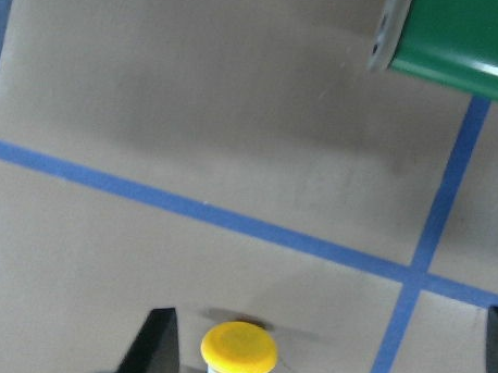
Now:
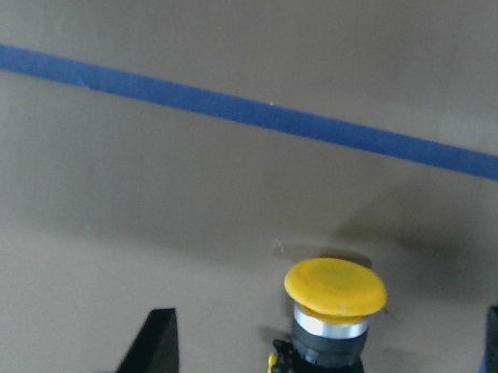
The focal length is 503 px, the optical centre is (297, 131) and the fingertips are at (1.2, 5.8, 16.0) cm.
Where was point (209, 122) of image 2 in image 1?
[156, 212]
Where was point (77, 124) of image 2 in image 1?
[55, 206]
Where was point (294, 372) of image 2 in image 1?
out of view
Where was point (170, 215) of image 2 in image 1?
[121, 281]
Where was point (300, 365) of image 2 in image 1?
out of view
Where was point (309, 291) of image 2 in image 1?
[216, 356]
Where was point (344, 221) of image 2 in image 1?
[254, 295]
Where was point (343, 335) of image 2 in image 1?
out of view
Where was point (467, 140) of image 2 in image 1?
[356, 243]
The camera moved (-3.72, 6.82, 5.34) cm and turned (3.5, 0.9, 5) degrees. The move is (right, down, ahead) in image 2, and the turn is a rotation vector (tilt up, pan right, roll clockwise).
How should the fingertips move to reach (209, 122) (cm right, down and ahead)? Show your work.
In image 1: (156, 212)
Lens distortion: small
Without the rotation = (156, 212) rotated by (-3.5, -0.9, -5) degrees = (155, 257)
Shift in y = 257 − 122 = 135 px
Pixels from centre = 257 − 131 = 126 px
Depth = (focal length × move down − pixels from centre × move ahead) / shift = (503 × 6.82 − 126 × 5.34) / 135 = (3430.46 − 672.84) / 135 = 2757.62 / 135 = 20.4 cm
Right of the camera = (x − centre x) × depth / focal length = (209 − 297) × 20.4 / 503 = -3.6 cm
Down from the camera = (y − centre y) × depth / focal length = (122 − 131) × 20.4 / 503 = -0.4 cm
From the fingertips = (right, down, depth) − fingertips = (-3.6, -0.4, 20.4) − (1.2, 5.8, 16.0) = (-4.8, -6.2, 4.4) cm
Would closing now pinch that exact spot? no
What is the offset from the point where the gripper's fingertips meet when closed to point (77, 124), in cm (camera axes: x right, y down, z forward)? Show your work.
In image 1: (55, 206)
Lens distortion: small
Without the rotation = (55, 206) rotated by (-3.5, -0.9, -5) degrees = (51, 260)
Shift in y = 260 − 124 = 136 px
Pixels from centre = 260 − 131 = 129 px
Depth = (focal length × move down − pixels from centre × move ahead) / shift = (503 × 6.82 − 129 × 5.34) / 136 = (3430.46 − 688.86) / 136 = 2741.6 / 136 = 20.2 cm
Right of the camera = (x − centre x) × depth / focal length = (77 − 297) × 20.2 / 503 = -8.8 cm
Down from the camera = (y − centre y) × depth / focal length = (124 − 131) × 20.2 / 503 = -0.3 cm
From the fingertips = (right, down, depth) − fingertips = (-8.8, -0.3, 20.2) − (1.2, 5.8, 16.0) = (-10.0, -6.1, 4.2) cm
Would closing now pinch that exact spot? no
